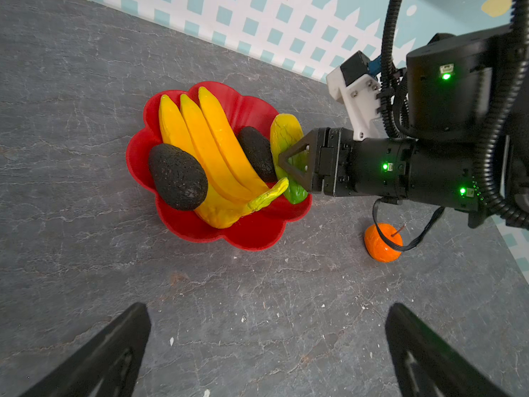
### Would the gripper still be short of the red bowl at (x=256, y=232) after advancing 33 centimetres in the direction it points?
no

### Determine whether the small orange is within 20 centimetres of the end-effector fingertips.
no

### Where does the red bowl sit laterally compared with the fingertips (cm)? Round it. Write numbers in words.
left by one centimetre

